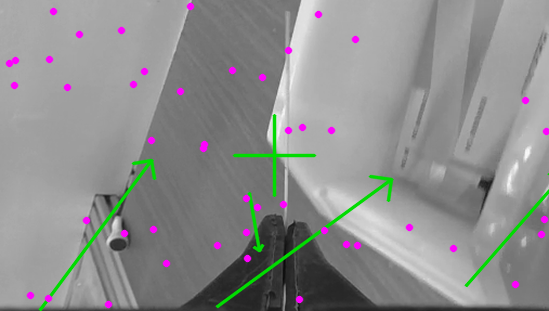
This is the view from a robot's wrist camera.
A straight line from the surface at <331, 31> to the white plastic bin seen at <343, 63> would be 1.6 centimetres long.
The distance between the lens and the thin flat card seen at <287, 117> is 20.7 centimetres.
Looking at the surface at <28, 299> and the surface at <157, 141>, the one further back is the surface at <28, 299>.
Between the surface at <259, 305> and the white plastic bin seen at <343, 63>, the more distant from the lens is the white plastic bin seen at <343, 63>.
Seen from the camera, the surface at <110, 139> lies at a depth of 60.5 centimetres.
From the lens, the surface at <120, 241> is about 54.7 centimetres away.
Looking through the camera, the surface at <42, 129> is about 55.3 centimetres away.
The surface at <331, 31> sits 20.2 centimetres from the camera.
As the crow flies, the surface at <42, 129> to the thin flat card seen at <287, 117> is 44.0 centimetres.
